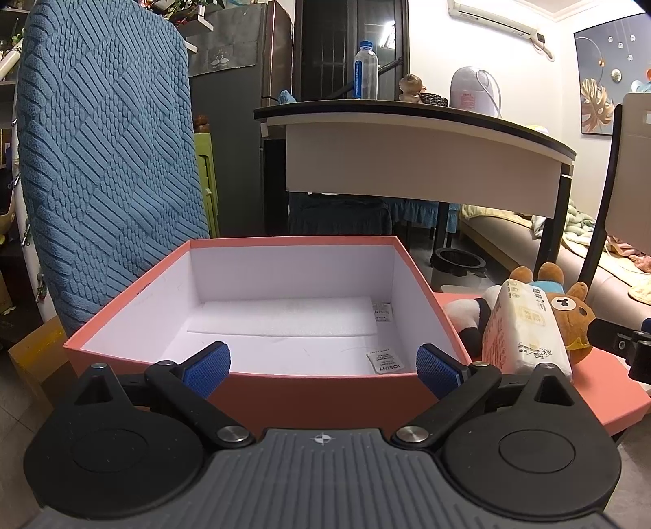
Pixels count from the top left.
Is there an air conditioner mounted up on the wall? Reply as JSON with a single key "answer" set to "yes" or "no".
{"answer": "yes"}
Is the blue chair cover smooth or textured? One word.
Textured
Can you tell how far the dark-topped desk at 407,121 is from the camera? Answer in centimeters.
That's 48 centimetres.
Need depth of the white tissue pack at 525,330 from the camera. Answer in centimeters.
I'd say 21 centimetres.
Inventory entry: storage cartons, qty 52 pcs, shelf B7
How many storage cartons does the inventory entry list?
The entry lists 52 pcs of storage cartons.
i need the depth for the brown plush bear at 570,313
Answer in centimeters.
Close to 26 centimetres.
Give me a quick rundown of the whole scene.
A black gripper with blue pads is in the foreground, facing an open, empty-looking pink box with a white interior. Plush toys and a soft white pack sit to the right of it, with a blue-covered chair on the left. Behind are a dark-edged table with a bottle on it, a sofa and a wall-mounted air conditioner.
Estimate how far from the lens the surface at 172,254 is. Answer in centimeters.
Estimated at 41 centimetres.
